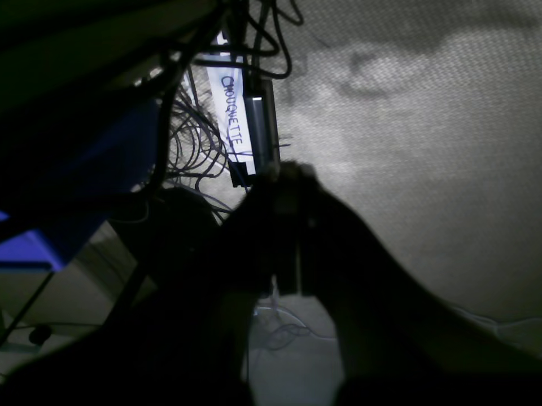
### How far is point (530,346) from where the picture was taken?
A: 1.730 m
B: 1.035 m
B

### What is the direct line distance between point (508,177) and point (525,339)?
A: 0.717 m
B: 1.369 m
A

### What's the distance to point (508,177) from the camera position?
A: 0.678 m
B: 1.409 m
A

### Find the distance between point (505,330) and the camera.
A: 0.993 m
B: 0.661 m
A

### What distance is point (113,17) from the camera at?
A: 0.595 m
B: 0.361 m
C: 0.219 m
C

